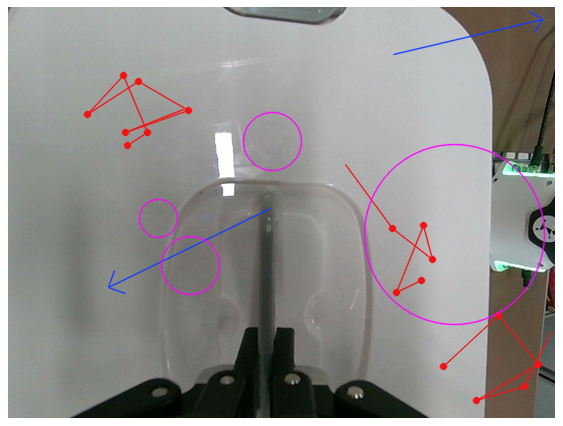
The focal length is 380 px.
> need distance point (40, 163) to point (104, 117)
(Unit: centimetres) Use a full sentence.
The estimated distance from point (104, 117) to point (40, 163) is 3.2cm.
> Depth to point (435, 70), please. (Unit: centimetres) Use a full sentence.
Relative to the camera, point (435, 70) sits at a depth of 18.6cm.
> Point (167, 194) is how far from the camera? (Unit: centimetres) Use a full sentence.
The distance between the lens and point (167, 194) is 17.7cm.
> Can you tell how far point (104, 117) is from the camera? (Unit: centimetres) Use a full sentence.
In this image, the depth of point (104, 117) is roughly 16.7cm.
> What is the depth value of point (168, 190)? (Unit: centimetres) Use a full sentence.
The estimated depth of point (168, 190) from the camera is 17.7cm.
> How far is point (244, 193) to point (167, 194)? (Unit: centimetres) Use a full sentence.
The estimated distance from point (167, 194) to point (244, 193) is 3.5cm.
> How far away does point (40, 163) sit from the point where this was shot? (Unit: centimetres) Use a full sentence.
In camera coordinates, point (40, 163) has a depth of 15.8cm.
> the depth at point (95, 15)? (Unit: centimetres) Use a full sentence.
In this image, the depth of point (95, 15) is roughly 15.9cm.
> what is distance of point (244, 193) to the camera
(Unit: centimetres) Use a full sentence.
Point (244, 193) has a depth from the camera of 18.2cm.
